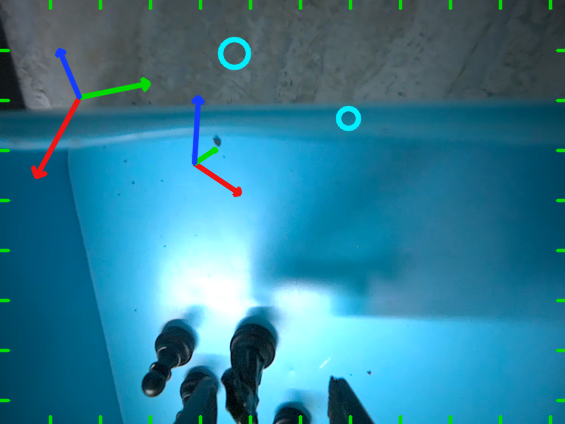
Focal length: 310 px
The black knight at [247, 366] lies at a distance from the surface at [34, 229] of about 3.2 inches.
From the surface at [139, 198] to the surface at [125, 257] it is 0.9 inches.
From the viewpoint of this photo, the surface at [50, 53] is 4.0 inches away.
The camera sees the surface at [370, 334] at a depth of 4.5 inches.
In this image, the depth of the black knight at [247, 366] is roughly 4.2 inches.
